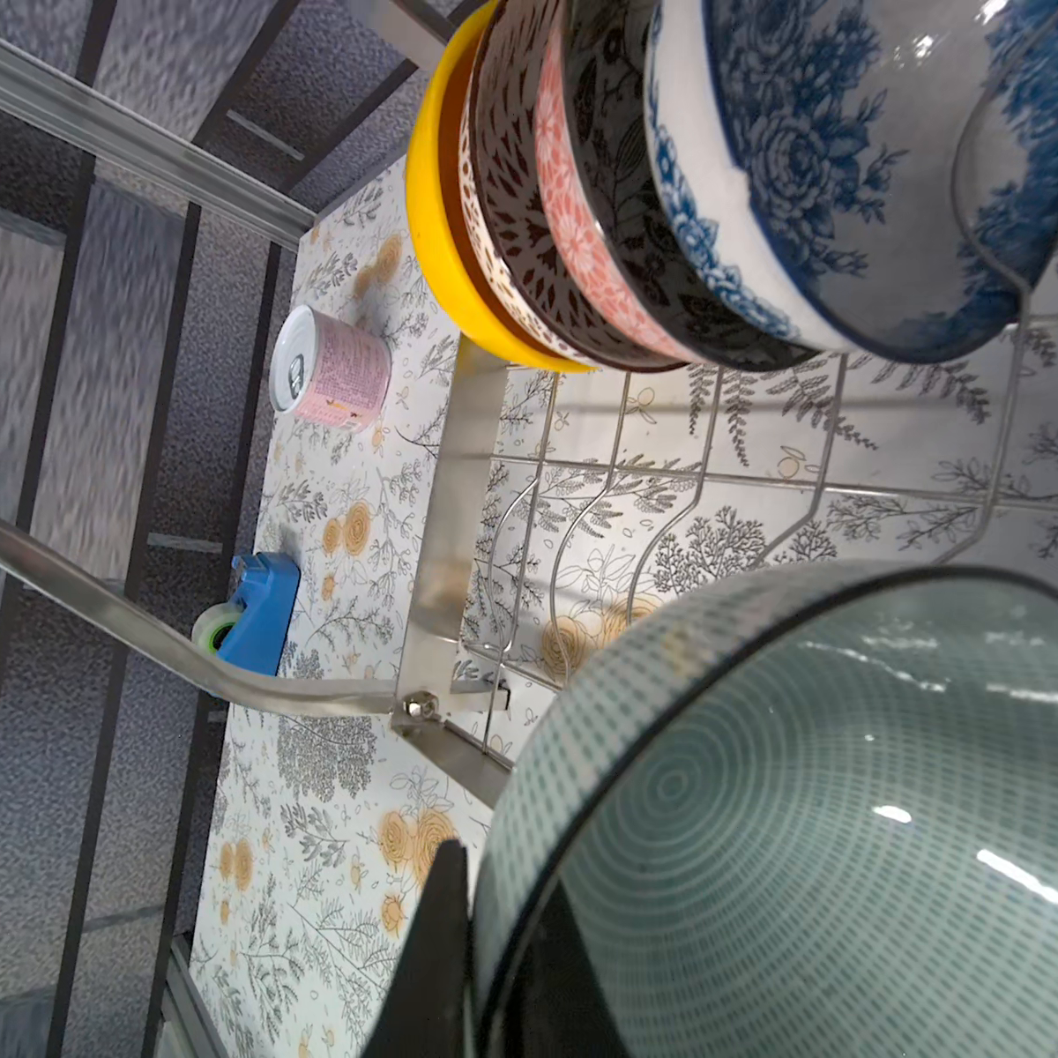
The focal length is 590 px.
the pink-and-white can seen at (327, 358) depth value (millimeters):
414
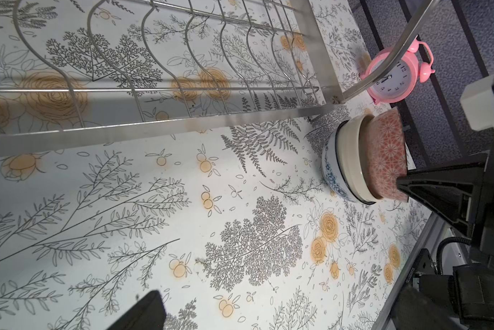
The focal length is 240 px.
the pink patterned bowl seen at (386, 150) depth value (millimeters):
278
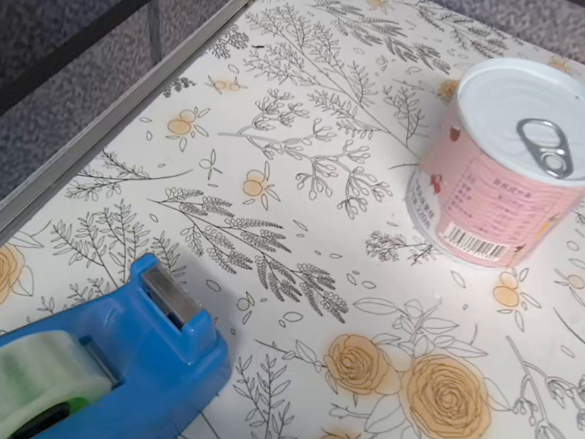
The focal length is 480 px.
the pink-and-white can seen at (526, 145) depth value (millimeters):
205
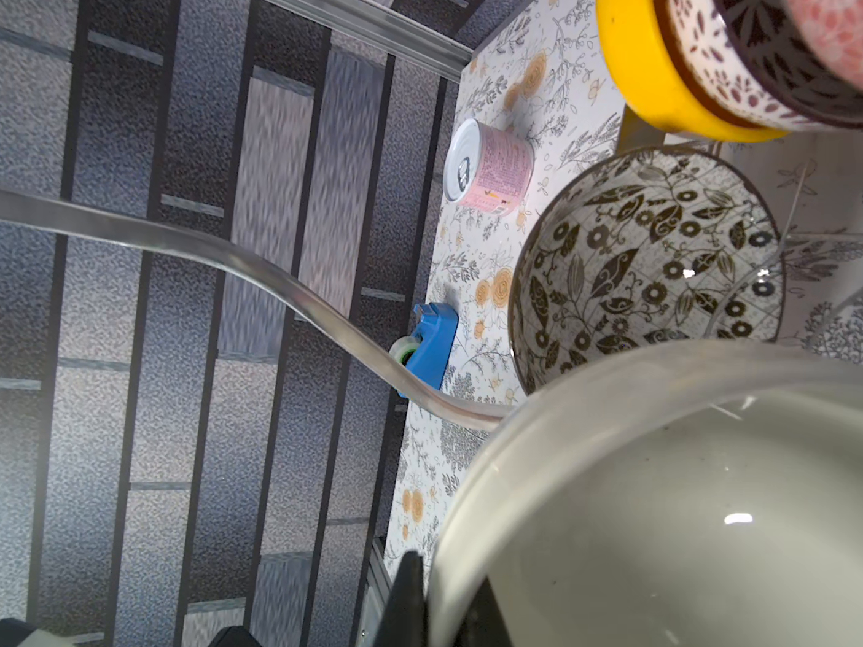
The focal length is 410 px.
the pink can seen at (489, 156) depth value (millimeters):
383
